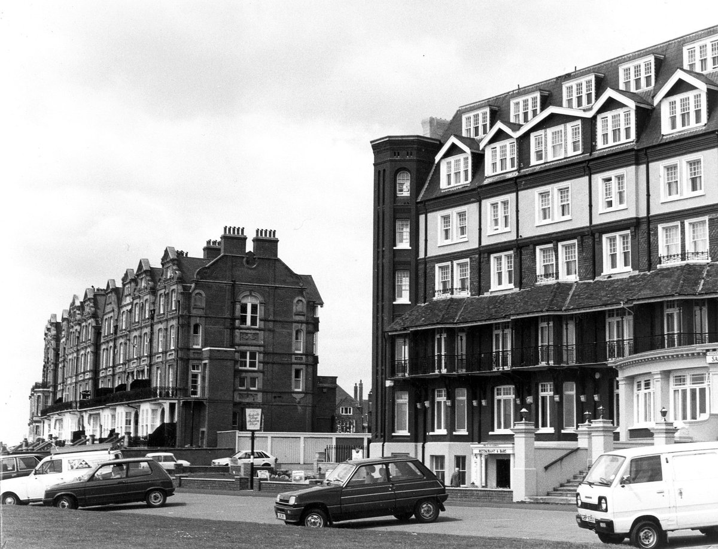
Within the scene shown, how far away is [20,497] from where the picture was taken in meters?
34.4

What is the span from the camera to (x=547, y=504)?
113 feet

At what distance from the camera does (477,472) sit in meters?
51.5

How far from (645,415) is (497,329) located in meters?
11.5

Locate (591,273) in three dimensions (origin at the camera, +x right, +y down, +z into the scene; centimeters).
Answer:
(1054, -5, 4941)

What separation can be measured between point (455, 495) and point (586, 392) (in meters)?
12.4

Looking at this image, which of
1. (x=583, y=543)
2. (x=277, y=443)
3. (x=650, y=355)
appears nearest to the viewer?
(x=583, y=543)

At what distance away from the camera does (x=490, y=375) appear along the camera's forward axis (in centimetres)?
5219

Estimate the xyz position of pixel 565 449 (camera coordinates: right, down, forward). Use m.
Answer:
(7.38, 6.24, 38.91)

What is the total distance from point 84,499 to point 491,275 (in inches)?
1088

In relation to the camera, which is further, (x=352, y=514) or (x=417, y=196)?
(x=417, y=196)

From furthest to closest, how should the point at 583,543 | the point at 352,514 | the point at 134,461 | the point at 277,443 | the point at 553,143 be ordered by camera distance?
the point at 277,443 → the point at 553,143 → the point at 134,461 → the point at 352,514 → the point at 583,543

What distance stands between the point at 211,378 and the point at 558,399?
35.8 m

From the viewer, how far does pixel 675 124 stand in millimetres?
46688

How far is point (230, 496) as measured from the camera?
4066cm

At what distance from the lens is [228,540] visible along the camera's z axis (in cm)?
2012

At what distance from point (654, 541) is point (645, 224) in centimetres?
2838

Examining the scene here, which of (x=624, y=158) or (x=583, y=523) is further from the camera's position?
(x=624, y=158)

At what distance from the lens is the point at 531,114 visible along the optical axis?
55094mm

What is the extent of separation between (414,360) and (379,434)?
5.22 meters

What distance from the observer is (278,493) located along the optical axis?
42.9 meters

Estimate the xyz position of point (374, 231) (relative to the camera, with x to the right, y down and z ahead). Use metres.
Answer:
(0.86, -2.31, 59.34)

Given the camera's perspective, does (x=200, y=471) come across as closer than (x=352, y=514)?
No
